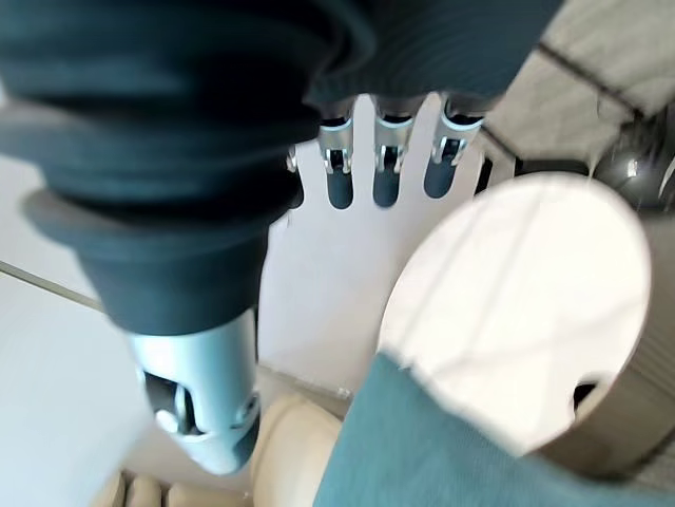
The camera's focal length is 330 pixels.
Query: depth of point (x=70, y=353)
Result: Close to 707 mm.
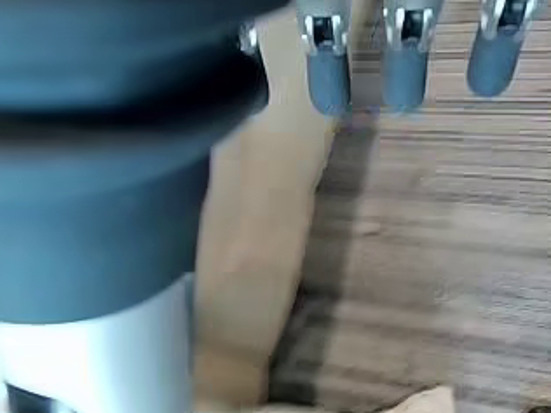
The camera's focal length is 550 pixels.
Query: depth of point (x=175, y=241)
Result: Close to 76 mm.
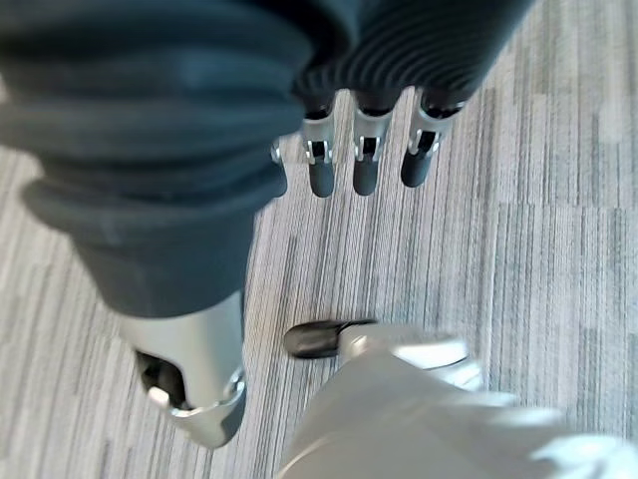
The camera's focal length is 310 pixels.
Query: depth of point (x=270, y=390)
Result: Close to 618 mm.
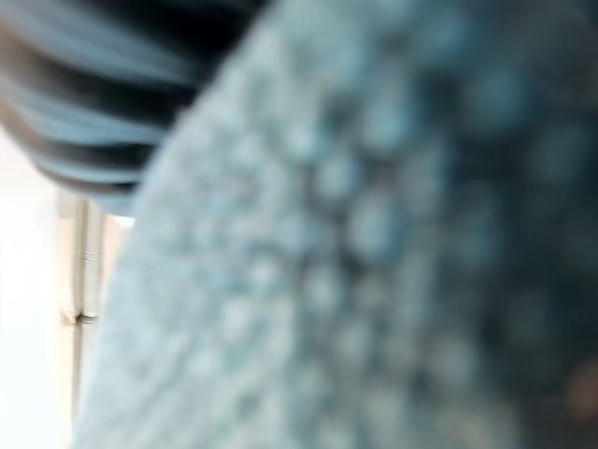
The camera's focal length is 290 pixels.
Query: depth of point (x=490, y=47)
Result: Close to 64 mm.
